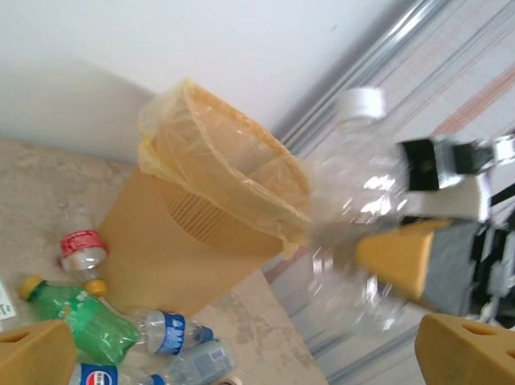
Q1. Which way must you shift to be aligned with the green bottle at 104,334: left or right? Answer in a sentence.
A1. Aligning the TCP with the green bottle at 104,334 requires a shift to the left.

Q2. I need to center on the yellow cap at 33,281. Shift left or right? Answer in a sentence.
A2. Relative to my fingers, the yellow cap at 33,281 is on my left.

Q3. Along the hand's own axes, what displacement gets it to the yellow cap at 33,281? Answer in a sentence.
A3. The fingertips will meet the yellow cap at 33,281 after a gripper-frame move of 26.4 cm left, 20.5 cm down and 27.7 cm forward.

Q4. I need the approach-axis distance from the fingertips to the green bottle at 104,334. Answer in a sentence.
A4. Along the tool axis, the green bottle at 104,334 sits beyond the tool tip by 24.1 cm.

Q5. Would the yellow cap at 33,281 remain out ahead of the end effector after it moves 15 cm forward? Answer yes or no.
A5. Yes.

